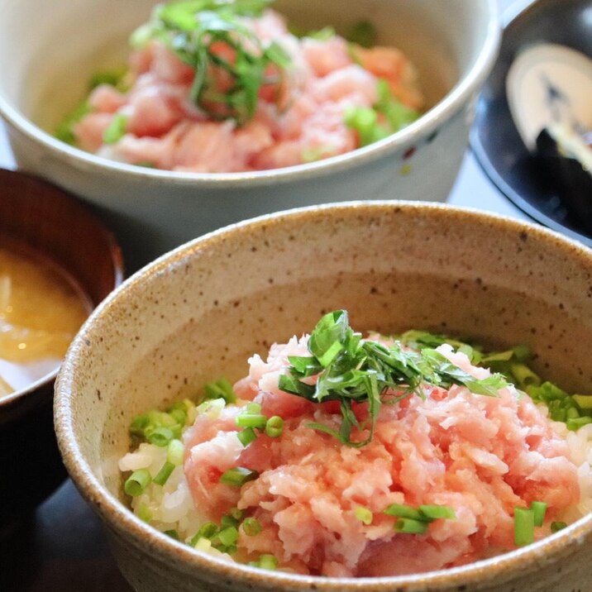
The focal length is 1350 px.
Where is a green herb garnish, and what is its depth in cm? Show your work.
Position in the image: (370, 374)
Endpoints: (282, 374), (507, 383)
Size in the image = √((507 - 282)² + (383 - 374)²) = 225 px
True size ≈ 5.1 cm
Distance from the camera = focal length · true size / size in the image = 1350 · 5.1 / 225 = 30.6 cm
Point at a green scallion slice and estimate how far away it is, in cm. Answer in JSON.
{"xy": [523, 527], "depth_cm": 29.3}
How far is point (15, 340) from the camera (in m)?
0.397
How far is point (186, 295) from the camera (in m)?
0.345
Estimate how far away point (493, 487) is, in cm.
30.0
